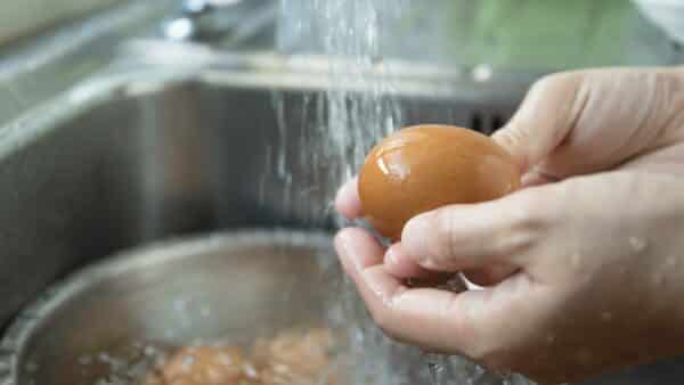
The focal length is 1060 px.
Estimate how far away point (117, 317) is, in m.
0.503
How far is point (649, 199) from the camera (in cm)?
33.9
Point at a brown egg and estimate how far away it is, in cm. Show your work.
Position in the image: (431, 174)
Edges: (359, 191), (511, 156)
Size in pixels = sqrt((511 - 359)**2 + (191 - 156)**2) = 156 px
Actual size ~ 5.5 cm
Distance from the camera = focal length * actual size / size in pixels = 1060 * 5.5 / 156 = 37.4 cm
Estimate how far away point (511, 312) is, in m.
0.343
